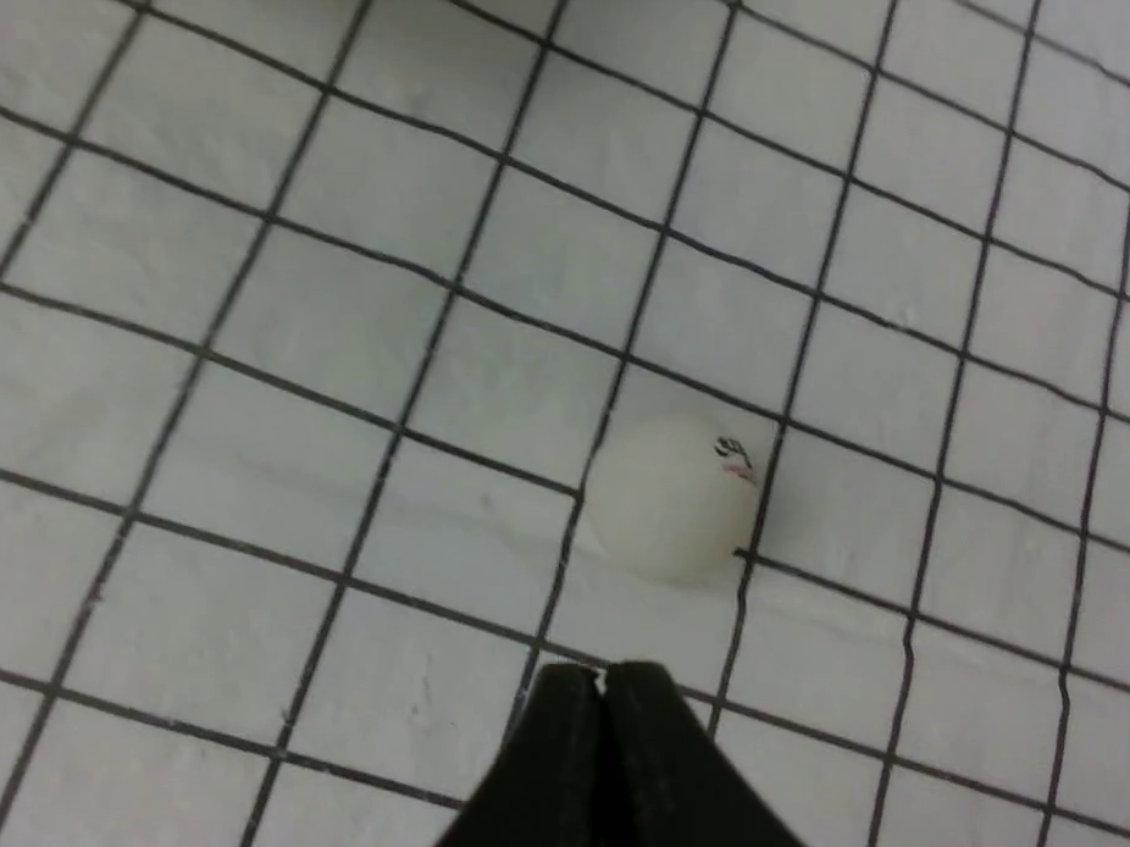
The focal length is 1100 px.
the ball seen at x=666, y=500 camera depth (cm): 25.2
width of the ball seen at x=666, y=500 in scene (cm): 4.1
